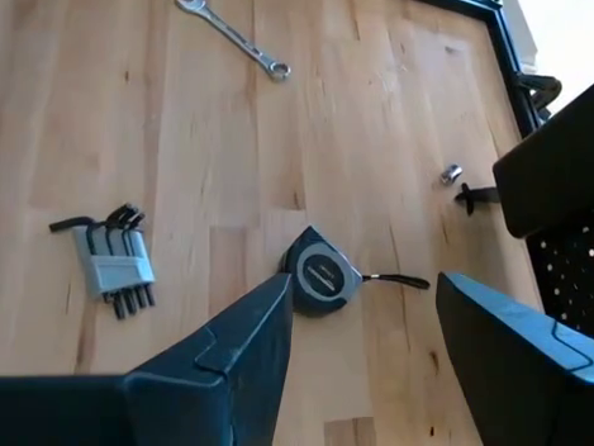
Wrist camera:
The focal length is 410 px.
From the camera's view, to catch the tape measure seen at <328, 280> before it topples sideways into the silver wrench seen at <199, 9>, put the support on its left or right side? left
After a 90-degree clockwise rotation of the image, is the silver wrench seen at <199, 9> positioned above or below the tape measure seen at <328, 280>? above
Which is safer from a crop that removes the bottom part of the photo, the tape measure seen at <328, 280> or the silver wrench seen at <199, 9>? the silver wrench
